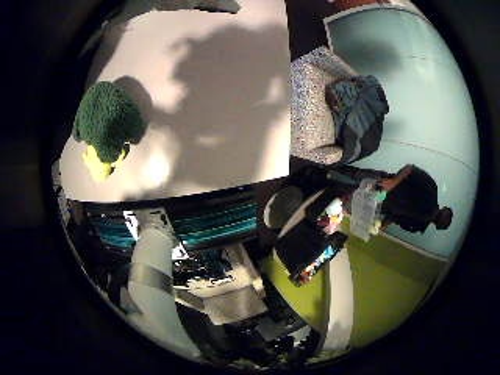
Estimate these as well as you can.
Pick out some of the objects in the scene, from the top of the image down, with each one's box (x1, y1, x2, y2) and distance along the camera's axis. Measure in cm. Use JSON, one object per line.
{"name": "patterned armchair", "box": [291, 47, 356, 164], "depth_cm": 75.5}
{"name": "black bag", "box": [325, 75, 389, 164], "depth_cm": 77.7}

